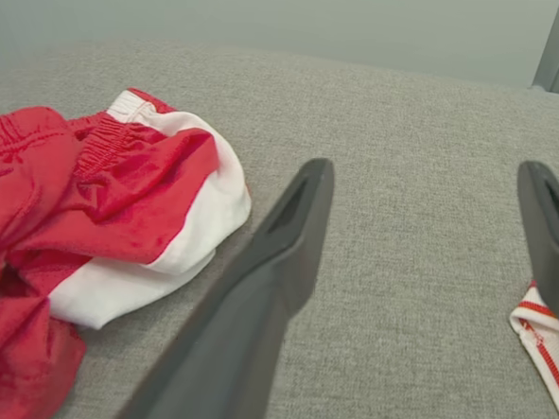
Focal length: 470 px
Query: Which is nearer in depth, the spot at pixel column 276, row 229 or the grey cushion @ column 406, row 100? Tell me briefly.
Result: Going with the spot at pixel column 276, row 229.
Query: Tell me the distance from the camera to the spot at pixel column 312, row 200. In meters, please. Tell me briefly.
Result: 0.092 metres from the camera.
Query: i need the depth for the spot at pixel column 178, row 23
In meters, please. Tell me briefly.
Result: About 0.713 metres.
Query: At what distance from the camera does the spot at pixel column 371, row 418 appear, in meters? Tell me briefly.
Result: Roughly 0.168 metres from the viewpoint.
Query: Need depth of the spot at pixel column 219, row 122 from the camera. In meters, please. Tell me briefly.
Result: 0.301 metres, roughly.
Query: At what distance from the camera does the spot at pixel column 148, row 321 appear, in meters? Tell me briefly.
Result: Somewhere near 0.202 metres.
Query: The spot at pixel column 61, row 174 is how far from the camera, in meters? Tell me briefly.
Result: That's 0.193 metres.
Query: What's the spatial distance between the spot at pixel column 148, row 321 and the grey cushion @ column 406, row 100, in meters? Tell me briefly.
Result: They're about 0.223 metres apart.
